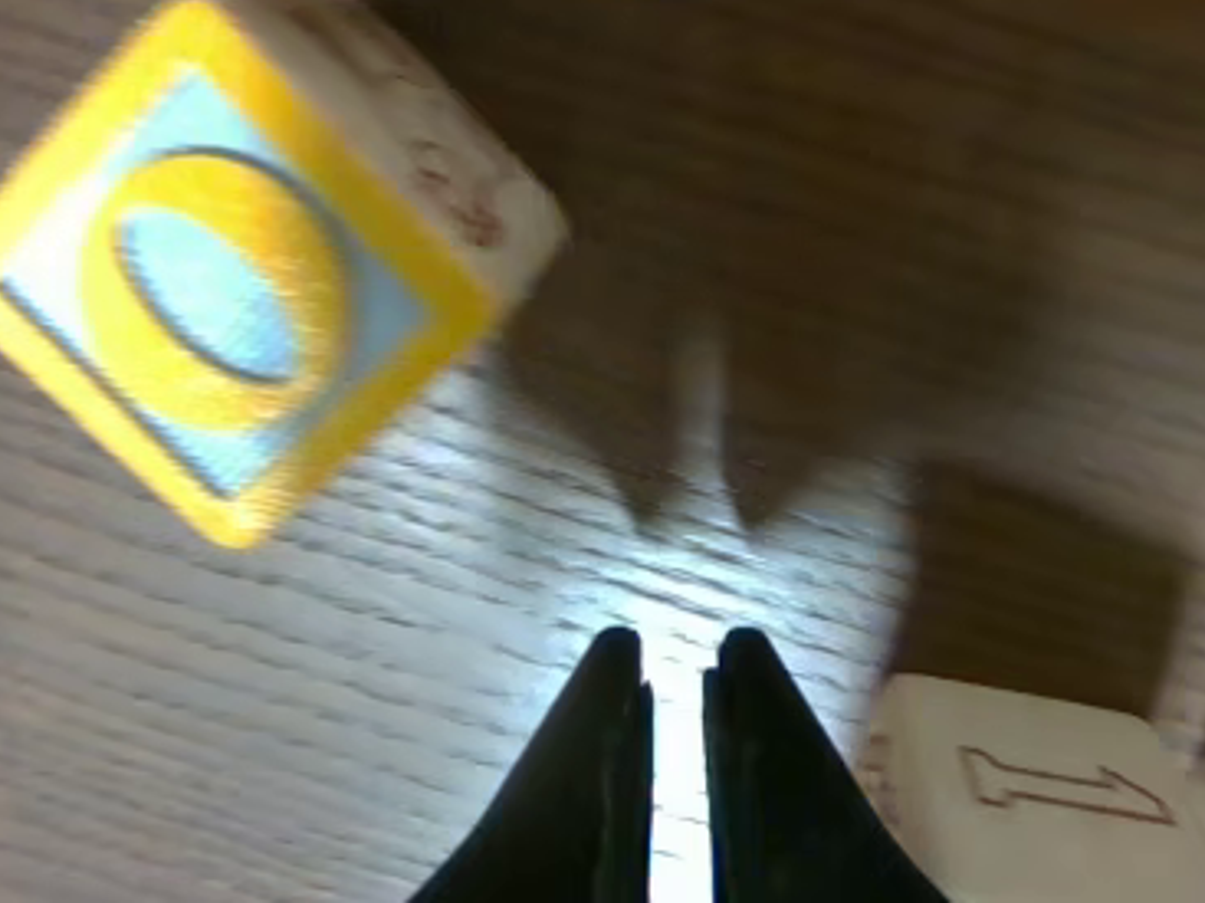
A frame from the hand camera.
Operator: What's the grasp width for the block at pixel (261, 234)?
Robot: about 39mm
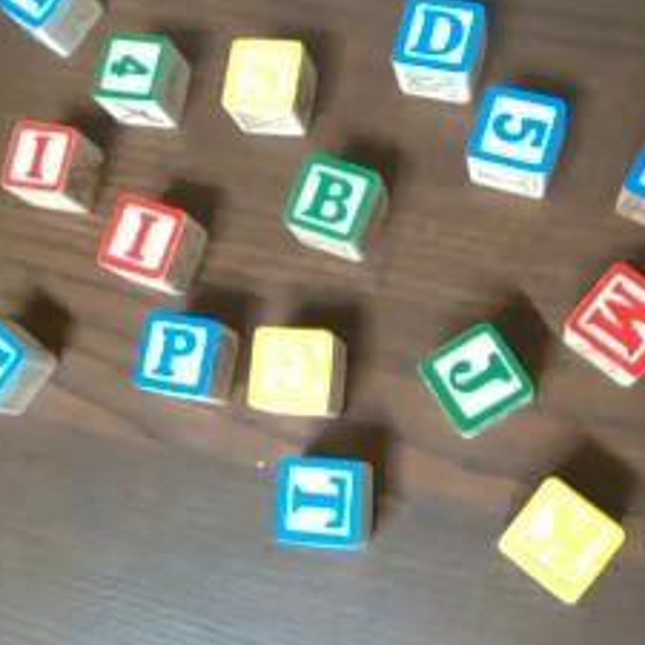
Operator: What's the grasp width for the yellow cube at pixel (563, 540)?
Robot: about 30mm
